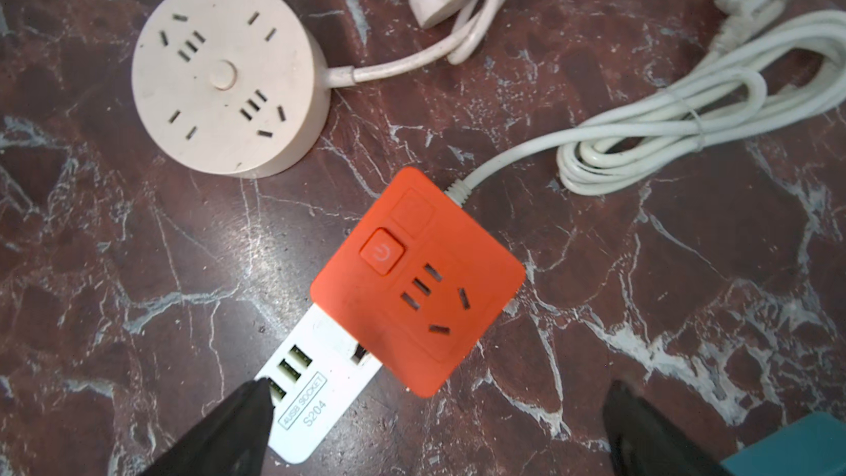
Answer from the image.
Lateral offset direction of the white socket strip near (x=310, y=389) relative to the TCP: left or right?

Left.

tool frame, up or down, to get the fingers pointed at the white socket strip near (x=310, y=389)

Down.

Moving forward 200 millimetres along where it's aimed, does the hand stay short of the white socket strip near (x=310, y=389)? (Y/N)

N.

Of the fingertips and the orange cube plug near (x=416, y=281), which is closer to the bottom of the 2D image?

The fingertips.

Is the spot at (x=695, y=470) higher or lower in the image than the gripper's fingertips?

Lower.

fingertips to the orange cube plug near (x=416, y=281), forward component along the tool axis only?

4.0 centimetres.

